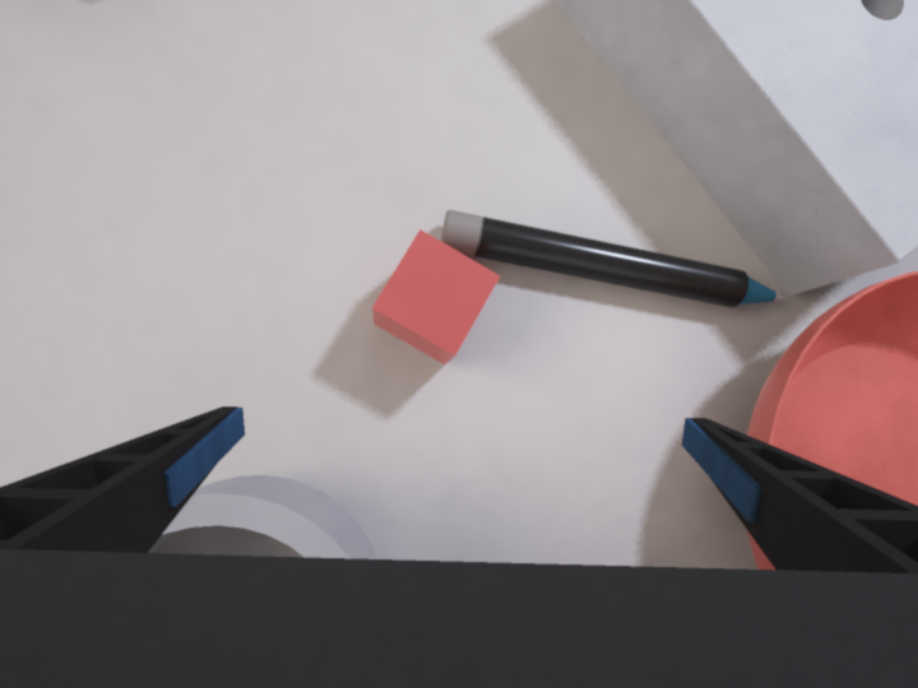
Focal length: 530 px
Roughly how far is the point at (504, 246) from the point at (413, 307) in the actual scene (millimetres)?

about 47 mm

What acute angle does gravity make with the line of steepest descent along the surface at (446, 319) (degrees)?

about 90 degrees

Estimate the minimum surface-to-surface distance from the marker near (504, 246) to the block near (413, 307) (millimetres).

about 6 mm

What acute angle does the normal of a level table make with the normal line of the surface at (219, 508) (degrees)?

about 0 degrees

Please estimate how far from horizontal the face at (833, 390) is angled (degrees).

about 0 degrees

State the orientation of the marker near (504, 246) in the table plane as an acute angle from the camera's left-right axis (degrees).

about 9 degrees

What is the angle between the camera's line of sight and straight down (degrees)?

about 11 degrees

